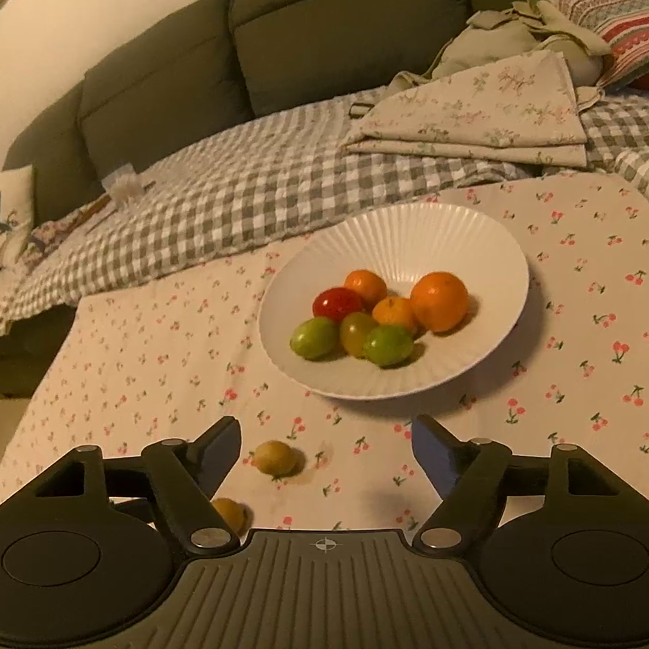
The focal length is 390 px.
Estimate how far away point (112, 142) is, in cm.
97.1
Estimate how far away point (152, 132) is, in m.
0.924
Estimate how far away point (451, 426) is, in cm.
23.5
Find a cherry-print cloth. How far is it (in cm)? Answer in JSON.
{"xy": [617, 360], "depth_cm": 20.9}
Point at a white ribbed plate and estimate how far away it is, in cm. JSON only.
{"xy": [400, 241], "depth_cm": 35.0}
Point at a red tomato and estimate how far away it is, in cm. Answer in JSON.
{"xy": [336, 303], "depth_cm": 29.3}
